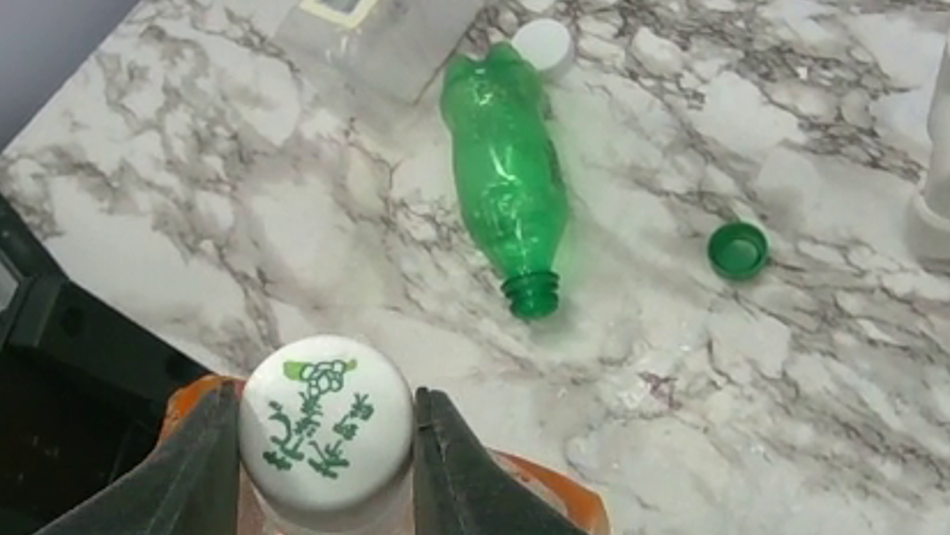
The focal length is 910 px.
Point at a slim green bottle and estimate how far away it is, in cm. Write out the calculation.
Location: (503, 185)
Edges: (479, 57), (541, 317)
Size in the image = sqrt((541 - 479)^2 + (317 - 57)^2) = 267 px
True size ≈ 15.6 cm
Distance = focal length * true size / size in the image = 910 * 15.6 / 267 = 53.2 cm
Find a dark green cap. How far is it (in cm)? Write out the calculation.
Location: (736, 250)
Edges: (716, 228), (760, 272)
Size in the image = sqrt((760 - 716)^2 + (272 - 228)^2) = 62 px
True size ≈ 3.2 cm
Distance = focal length * true size / size in the image = 910 * 3.2 / 62 = 47.0 cm
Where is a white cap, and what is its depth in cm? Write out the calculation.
Location: (326, 411)
Edges: (326, 335), (326, 517)
Size in the image = 517 - 335 = 182 px
True size ≈ 2.9 cm
Distance = focal length * true size / size in the image = 910 * 2.9 / 182 = 14.5 cm
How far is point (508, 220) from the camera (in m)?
0.492
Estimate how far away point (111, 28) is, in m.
0.780
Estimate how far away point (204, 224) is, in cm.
63.6
